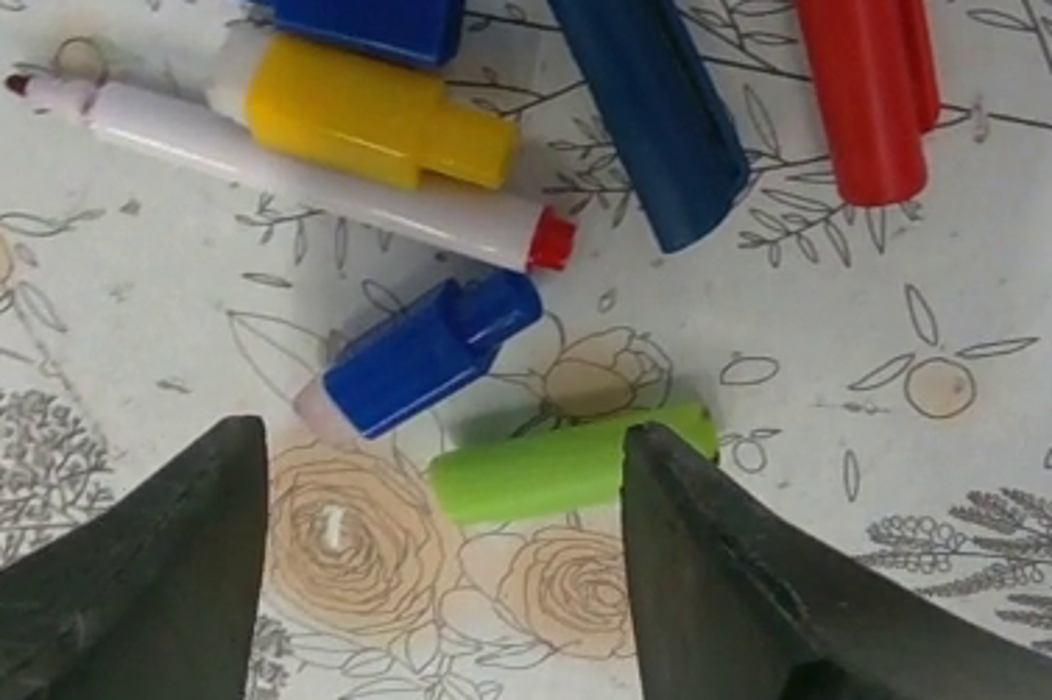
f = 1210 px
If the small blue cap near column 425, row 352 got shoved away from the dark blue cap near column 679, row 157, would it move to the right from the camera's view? no
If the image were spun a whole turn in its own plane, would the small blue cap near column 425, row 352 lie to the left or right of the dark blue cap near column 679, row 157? left
